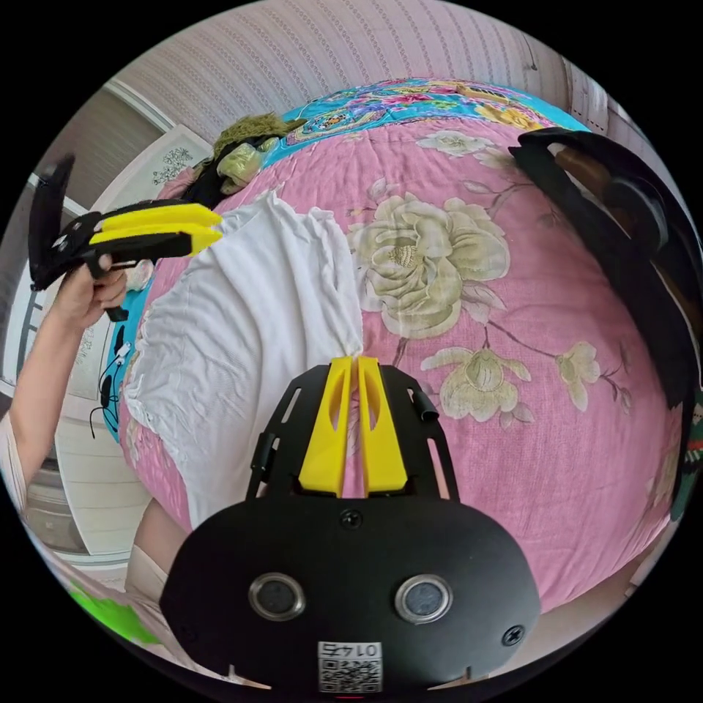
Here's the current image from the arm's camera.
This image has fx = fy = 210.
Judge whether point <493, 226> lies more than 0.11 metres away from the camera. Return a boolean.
true
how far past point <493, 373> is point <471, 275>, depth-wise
approx. 0.024 metres
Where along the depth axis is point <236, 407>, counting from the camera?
approx. 0.212 metres
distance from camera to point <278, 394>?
approx. 0.199 metres
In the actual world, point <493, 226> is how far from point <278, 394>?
approx. 0.285 metres
